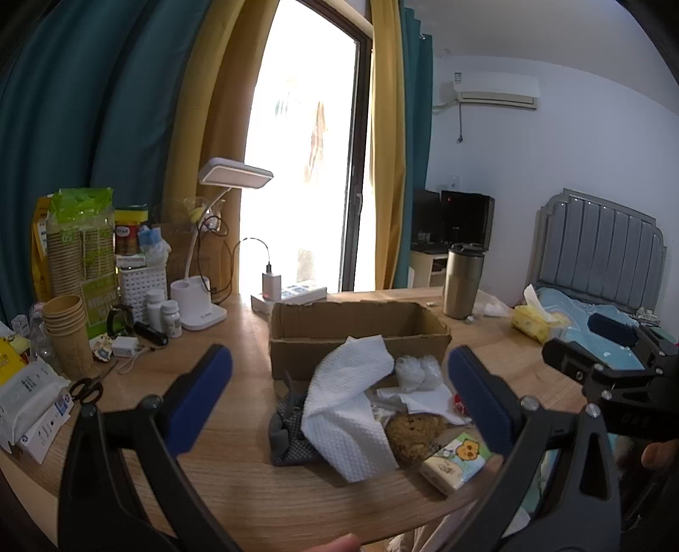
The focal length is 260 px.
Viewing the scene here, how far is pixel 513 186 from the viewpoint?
177.3 cm

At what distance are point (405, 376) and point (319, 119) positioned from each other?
73.69 inches

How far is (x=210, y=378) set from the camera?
87 mm

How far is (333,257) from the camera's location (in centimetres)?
158.8

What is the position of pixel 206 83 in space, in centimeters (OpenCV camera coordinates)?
(-34.8, -50.9, 48.9)

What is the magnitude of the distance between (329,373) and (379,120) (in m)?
1.18

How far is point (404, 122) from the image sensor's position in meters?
1.14

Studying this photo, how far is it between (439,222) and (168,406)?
2.16 metres

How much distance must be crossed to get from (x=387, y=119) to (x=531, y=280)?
1.79 metres

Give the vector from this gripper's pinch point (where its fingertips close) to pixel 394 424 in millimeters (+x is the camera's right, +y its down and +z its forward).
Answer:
(59, 119, 101)

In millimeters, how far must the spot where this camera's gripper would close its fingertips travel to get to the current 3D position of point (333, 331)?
323

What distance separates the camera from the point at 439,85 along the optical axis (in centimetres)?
185.9

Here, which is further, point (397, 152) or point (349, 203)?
point (349, 203)

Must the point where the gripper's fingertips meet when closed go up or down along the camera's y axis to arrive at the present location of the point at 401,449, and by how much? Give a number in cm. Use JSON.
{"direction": "down", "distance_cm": 13.4}

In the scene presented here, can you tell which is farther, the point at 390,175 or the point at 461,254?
the point at 390,175

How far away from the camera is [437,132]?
81.52 inches

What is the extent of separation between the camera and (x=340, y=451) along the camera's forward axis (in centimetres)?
19.4

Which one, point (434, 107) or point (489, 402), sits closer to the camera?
point (489, 402)

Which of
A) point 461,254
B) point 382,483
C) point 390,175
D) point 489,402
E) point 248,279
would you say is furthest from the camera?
point 248,279

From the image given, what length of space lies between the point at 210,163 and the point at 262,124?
4.693 feet

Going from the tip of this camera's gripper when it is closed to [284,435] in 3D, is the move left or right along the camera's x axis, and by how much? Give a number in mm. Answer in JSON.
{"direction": "left", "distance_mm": 51}

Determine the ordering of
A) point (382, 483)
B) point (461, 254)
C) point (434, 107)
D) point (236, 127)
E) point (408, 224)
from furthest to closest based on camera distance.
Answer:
point (434, 107), point (408, 224), point (236, 127), point (461, 254), point (382, 483)

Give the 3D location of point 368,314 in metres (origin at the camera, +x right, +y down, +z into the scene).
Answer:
(0.054, 0.069, 0.452)

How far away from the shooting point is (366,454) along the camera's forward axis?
18.8 cm

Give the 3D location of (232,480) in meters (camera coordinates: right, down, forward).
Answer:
(-0.096, 0.188, 0.168)

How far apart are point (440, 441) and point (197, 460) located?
258mm

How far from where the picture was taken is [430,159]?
2119 millimetres
